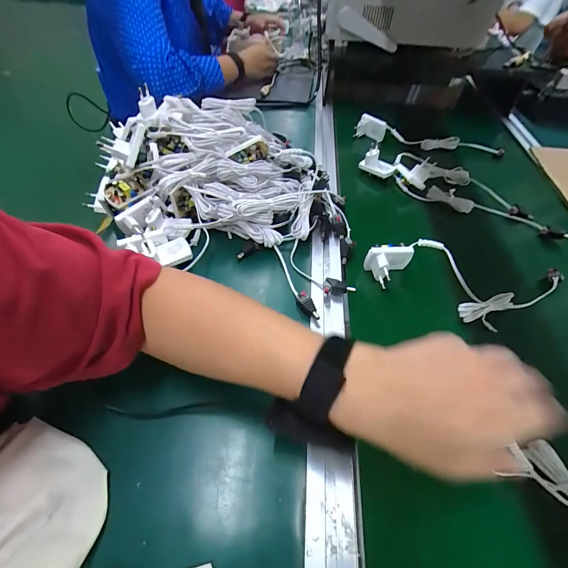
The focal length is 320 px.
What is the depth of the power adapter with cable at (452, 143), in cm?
66.5
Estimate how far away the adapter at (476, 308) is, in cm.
39.8
